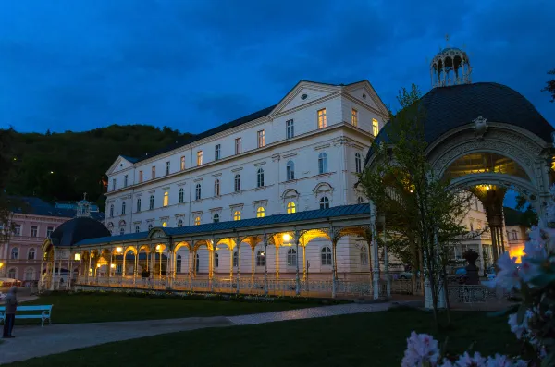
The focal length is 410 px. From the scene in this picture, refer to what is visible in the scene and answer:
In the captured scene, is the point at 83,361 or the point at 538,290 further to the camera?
the point at 83,361

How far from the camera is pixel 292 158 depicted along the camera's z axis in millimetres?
36469

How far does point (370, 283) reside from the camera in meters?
21.0

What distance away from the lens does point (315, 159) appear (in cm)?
3450

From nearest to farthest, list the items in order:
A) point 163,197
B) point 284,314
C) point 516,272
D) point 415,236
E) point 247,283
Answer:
1. point 516,272
2. point 415,236
3. point 284,314
4. point 247,283
5. point 163,197

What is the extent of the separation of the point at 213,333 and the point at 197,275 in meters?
29.4

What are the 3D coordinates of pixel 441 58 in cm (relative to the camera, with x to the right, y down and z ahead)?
(871, -662, 2191)

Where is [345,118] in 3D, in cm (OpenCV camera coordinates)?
(548, -522, 3328)

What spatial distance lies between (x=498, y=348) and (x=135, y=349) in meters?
8.04

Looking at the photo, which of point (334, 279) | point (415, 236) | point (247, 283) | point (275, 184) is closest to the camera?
point (415, 236)

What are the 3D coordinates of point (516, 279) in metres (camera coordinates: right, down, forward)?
(0.97, 0.39, 1.68)

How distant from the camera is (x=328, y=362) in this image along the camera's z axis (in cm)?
815

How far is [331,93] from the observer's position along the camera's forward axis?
3406cm

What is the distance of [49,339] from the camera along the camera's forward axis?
12070 mm

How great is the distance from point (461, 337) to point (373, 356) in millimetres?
2884

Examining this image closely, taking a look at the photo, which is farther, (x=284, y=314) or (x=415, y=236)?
(x=284, y=314)

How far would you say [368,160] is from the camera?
1952 centimetres

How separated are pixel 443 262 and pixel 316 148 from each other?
23.6 m

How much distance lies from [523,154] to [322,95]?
2125 cm

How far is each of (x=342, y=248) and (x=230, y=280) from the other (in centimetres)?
903

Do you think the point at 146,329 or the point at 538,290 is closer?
the point at 538,290

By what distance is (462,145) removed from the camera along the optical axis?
16.2 m

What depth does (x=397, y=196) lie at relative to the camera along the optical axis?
13.9 metres
